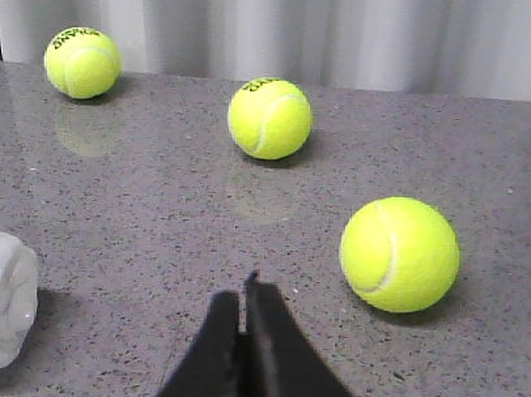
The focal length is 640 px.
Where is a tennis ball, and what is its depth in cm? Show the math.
Position in the image: (400, 252)
Edges: (340, 254), (459, 254)
Size in pixels = 459 - 340 = 119 px
True size ~ 6.6 cm
Distance = focal length * true size / size in pixels = 640 * 6.6 / 119 = 35.5 cm
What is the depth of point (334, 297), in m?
0.394
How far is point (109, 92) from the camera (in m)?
0.631
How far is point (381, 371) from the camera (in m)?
0.346
